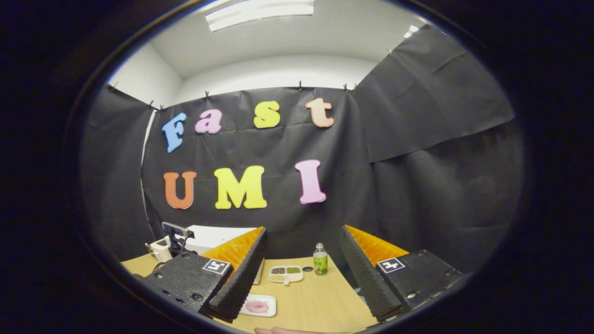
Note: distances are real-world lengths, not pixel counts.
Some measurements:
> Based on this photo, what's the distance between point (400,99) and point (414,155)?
roughly 365 millimetres
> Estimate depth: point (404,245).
roughly 545 millimetres
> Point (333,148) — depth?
roughly 960 millimetres
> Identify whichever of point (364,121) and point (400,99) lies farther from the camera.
point (364,121)
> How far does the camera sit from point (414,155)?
roughly 567 millimetres
